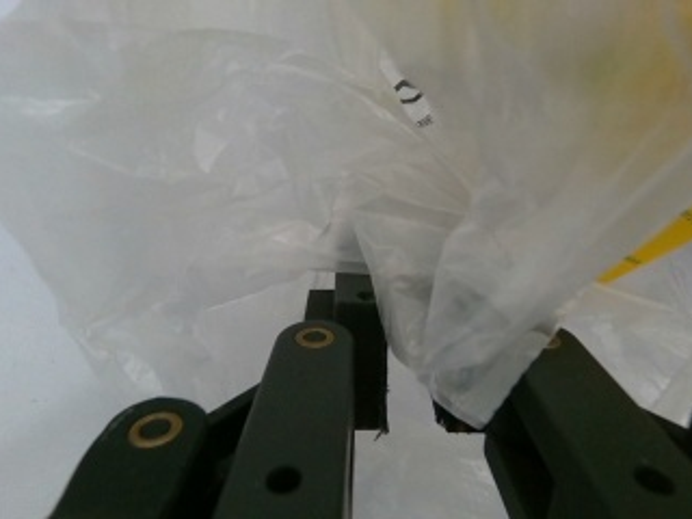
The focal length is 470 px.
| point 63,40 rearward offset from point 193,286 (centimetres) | 2.6 |
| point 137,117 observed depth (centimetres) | 14.3 |
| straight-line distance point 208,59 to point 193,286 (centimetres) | 8.5 |
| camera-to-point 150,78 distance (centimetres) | 15.0 |
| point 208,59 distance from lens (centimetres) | 15.9 |
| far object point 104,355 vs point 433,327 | point 104,355 |
